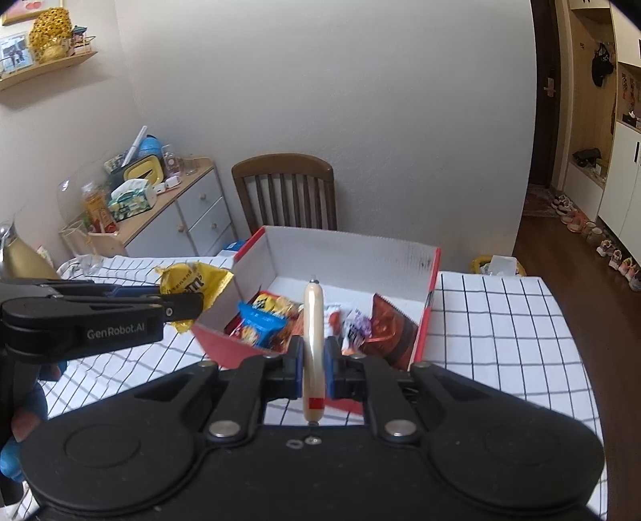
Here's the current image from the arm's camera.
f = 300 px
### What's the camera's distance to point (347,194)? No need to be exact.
116 centimetres.

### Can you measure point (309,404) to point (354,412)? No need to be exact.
23 centimetres.

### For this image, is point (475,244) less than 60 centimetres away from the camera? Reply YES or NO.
NO.

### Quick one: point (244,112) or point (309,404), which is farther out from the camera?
Point (244,112).

